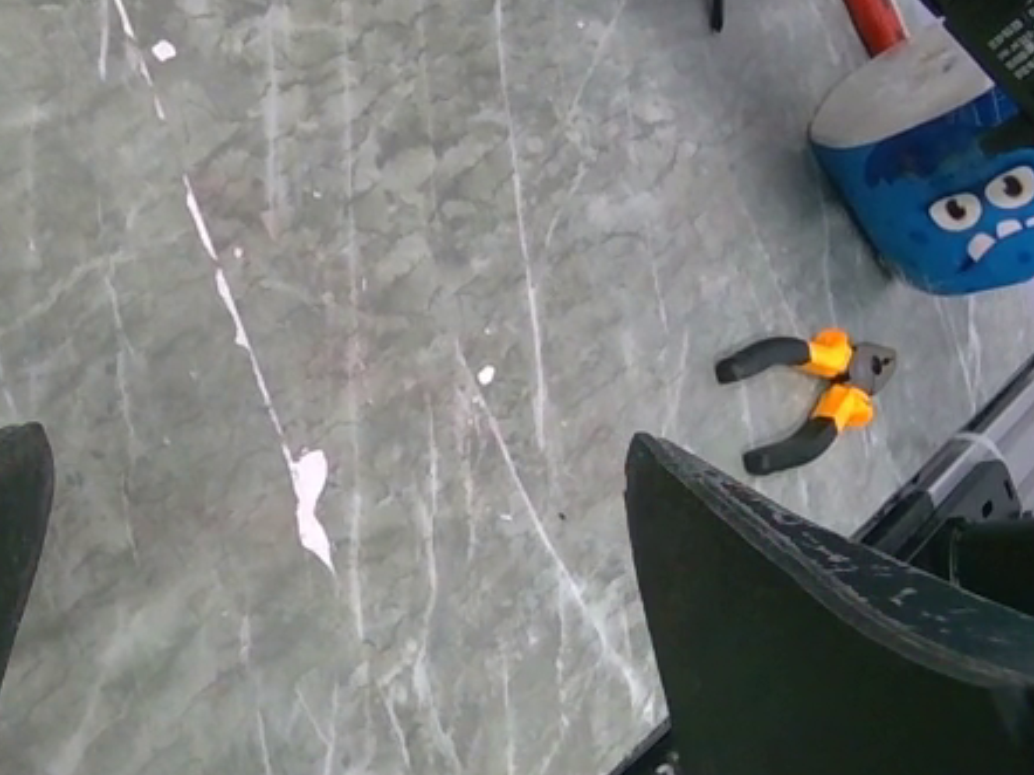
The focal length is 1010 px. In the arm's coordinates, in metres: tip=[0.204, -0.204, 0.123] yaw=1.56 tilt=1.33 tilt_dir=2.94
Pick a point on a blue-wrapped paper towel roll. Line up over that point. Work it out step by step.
Blue-wrapped paper towel roll: pixel (972, 221)
Going straight down, the gripper lands at: (41, 548)
Gap right in the image ≈ 0.395 m
Gap up in the image ≈ 0.188 m
Image right, in the arm's axes = (cos(yaw), sin(yaw)) = (cos(1.56), sin(1.56)) = (0.011, 1.000)
Image up, in the arm's axes = (-sin(yaw), cos(yaw)) = (-1.000, 0.011)
Move = gap right * image right + gap up * image up = 0.395 * (0.011, 1.000) + 0.188 * (-1.000, 0.011) = (-0.184, 0.397) m
New position = tip + move = (0.204, -0.204) + (-0.184, 0.397) = (0.020, 0.193) m
Length of the move = sqrt((-0.184)^2 + 0.397^2) = 0.438 m
Lined up before moving (within 0.02 m)? 0.438 >= 0.02, so no
